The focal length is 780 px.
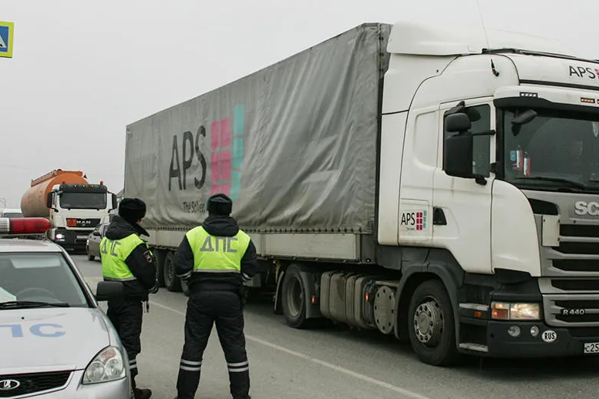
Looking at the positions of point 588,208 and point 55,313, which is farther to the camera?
point 588,208

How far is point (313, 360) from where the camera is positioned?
361 inches

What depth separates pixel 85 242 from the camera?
35.2m

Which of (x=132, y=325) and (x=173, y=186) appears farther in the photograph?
(x=173, y=186)

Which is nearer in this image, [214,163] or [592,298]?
[592,298]

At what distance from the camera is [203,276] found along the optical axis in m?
6.90

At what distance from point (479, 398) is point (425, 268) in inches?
72.3

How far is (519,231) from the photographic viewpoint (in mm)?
7669

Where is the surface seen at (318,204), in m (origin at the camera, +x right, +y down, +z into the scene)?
(0.27, 0.07, 11.00)

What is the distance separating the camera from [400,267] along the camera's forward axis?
367 inches

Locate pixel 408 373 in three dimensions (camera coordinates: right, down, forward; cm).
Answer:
(115, 186, 838)

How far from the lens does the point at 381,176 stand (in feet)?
31.8

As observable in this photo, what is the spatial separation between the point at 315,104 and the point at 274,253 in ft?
8.85

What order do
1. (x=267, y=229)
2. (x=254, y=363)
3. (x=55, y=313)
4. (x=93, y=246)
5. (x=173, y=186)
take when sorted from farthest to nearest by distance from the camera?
1. (x=93, y=246)
2. (x=173, y=186)
3. (x=267, y=229)
4. (x=254, y=363)
5. (x=55, y=313)

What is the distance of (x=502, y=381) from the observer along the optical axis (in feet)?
26.6

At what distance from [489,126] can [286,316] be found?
17.7 feet

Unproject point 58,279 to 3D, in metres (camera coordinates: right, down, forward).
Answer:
(-1.91, 0.64, 6.16)

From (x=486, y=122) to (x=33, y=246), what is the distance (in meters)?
4.59

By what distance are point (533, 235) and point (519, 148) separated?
90 cm

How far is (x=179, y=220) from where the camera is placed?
16.5 m

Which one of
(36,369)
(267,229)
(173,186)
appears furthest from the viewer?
(173,186)

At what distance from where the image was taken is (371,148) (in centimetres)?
978

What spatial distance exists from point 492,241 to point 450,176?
0.89 m
